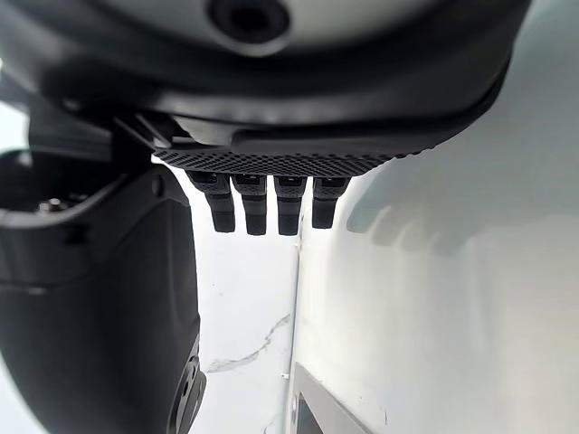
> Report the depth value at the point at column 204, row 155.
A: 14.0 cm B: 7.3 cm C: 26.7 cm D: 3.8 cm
B: 7.3 cm
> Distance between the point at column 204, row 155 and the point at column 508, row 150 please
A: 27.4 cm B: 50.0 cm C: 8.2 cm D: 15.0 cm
C: 8.2 cm
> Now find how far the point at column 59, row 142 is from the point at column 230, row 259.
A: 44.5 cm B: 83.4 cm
A: 44.5 cm
